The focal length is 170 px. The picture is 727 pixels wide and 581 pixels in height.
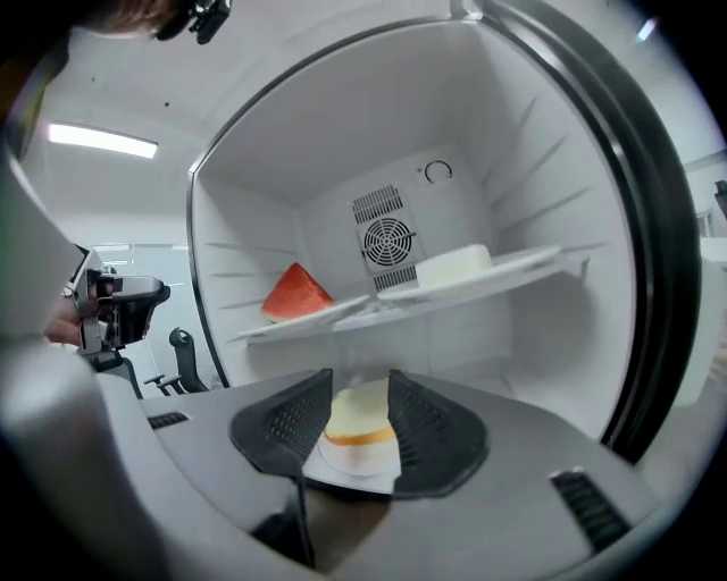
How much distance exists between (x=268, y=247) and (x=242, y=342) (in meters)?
0.15

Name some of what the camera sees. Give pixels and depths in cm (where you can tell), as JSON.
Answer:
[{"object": "shelf", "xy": [534, 271]}, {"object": "fan grille", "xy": [386, 241], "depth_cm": 28.9}, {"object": "white block", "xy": [454, 267], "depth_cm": 11.6}, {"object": "red wedge", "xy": [295, 294], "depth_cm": 17.8}]

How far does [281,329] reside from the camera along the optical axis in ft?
0.45

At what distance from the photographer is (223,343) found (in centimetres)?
15.8

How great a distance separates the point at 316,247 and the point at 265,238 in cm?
10.2

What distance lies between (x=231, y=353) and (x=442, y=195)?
1.245ft

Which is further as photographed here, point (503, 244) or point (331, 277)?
point (331, 277)

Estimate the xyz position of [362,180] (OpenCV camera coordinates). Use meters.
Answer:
(-0.001, -0.203, 0.288)

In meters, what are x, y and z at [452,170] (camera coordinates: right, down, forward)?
(0.153, -0.205, 0.241)

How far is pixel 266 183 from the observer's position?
237 mm

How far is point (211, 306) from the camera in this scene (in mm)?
156

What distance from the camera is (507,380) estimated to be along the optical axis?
7.81 inches

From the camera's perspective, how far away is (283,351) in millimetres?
235

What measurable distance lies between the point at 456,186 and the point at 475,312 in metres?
0.22

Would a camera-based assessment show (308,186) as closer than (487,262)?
No

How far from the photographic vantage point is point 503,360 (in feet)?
0.78

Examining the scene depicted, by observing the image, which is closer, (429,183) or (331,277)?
(429,183)

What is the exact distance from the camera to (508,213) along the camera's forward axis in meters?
0.18
